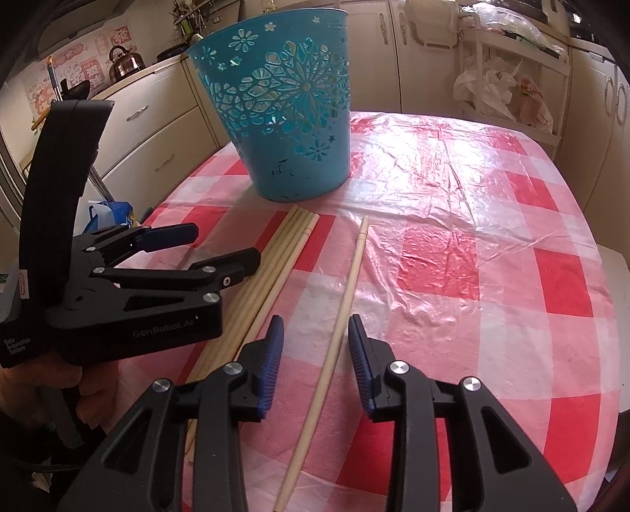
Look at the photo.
| viewer distance to the red-and-white checked plastic cloth at (492, 221) | 15.5 cm |
| depth at the single pale wooden chopstick at (347, 299) | 14.1 cm |
| closer to viewer point (468, 104) vs point (352, 411) | point (352, 411) |
| depth reading for point (172, 104) | 93.6 cm |
| camera depth of point (379, 262) | 15.4 cm |
| farther from camera (point (277, 165) vs point (219, 145)) | point (219, 145) |
| point (424, 349) depth from viewpoint | 11.3 cm |
| Euclidean distance the single pale wooden chopstick at (347, 299) to the red-and-white checked plastic cloth at (492, 221) | 13.6 cm |
